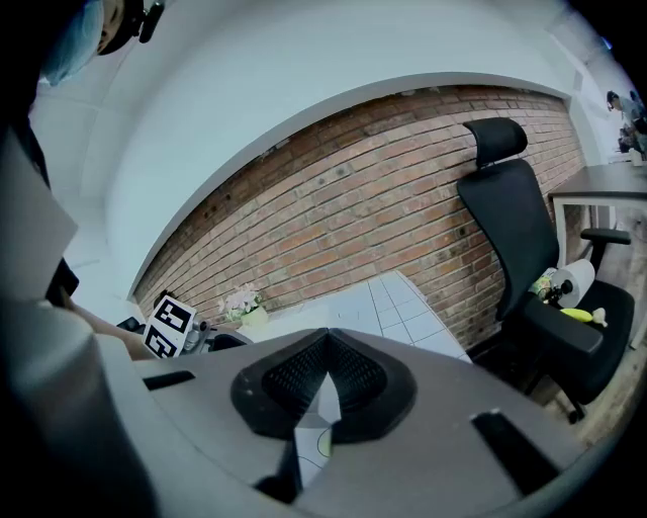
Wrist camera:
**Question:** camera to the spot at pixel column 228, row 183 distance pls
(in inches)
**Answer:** 25.7

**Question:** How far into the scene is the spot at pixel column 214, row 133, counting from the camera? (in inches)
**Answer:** 18.7

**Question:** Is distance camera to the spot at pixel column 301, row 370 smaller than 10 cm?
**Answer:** yes

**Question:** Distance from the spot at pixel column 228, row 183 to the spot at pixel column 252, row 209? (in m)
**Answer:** 0.208

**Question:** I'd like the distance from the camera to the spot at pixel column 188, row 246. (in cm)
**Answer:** 79.2

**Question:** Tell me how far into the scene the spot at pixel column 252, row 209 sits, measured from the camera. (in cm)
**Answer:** 65.9

